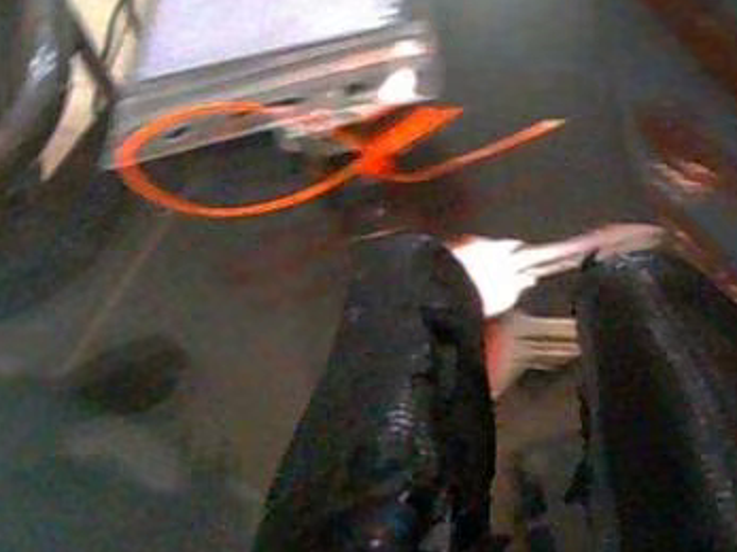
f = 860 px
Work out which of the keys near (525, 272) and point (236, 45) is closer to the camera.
keys near (525, 272)
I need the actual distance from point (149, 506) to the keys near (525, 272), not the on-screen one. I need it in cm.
8.0
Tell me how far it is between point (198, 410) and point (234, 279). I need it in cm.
2.7
